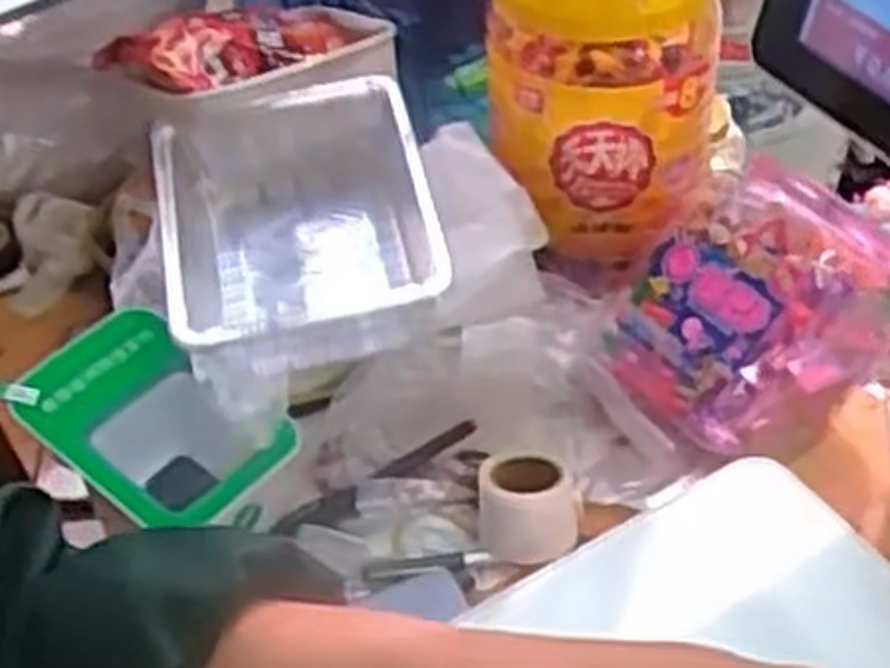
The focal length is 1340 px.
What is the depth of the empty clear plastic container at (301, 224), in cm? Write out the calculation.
Endpoints: (163, 283), (441, 220)
Actual size: about 17.4 cm
Size in the image = sqrt((441 - 163)^2 + (283 - 220)^2) = 285 px
Depth = focal length * actual size / size in the image = 1340 * 17.4 / 285 = 81.8 cm
